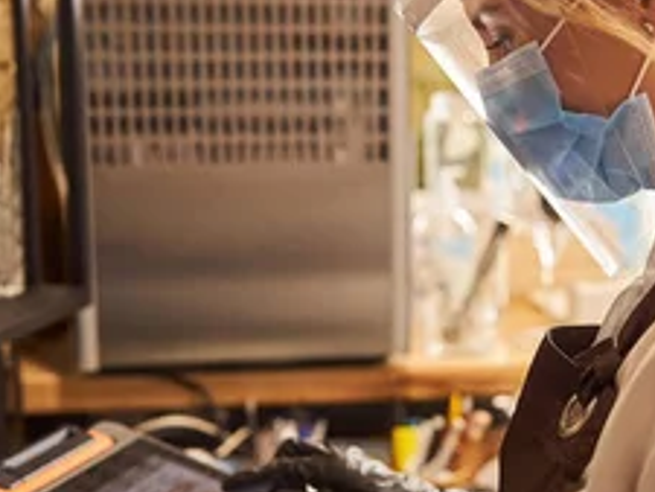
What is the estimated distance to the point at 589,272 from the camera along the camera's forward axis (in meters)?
2.16

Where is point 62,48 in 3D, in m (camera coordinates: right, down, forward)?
(-0.28, -0.21, 1.45)

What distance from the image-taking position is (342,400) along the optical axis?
1687 millimetres

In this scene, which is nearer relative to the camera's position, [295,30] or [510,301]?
[295,30]

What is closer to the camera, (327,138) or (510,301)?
(327,138)

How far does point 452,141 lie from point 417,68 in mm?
1182

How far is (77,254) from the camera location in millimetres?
1473

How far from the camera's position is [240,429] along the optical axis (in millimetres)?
1667

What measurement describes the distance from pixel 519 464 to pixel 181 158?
2.54 feet

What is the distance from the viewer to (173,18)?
1.56 metres

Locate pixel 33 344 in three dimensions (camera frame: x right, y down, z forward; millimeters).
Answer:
(-382, 131, 1786)

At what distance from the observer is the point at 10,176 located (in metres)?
1.43

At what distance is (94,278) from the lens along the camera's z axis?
5.16ft

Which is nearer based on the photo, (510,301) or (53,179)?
(53,179)

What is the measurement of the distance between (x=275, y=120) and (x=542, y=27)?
73 centimetres

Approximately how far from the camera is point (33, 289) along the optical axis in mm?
1454

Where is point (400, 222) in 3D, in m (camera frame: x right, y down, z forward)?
(0.09, -0.03, 1.64)

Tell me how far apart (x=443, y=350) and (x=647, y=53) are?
948 millimetres

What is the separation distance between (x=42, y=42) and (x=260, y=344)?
19.2 inches

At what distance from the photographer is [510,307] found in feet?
6.74

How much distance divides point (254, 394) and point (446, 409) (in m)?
0.26
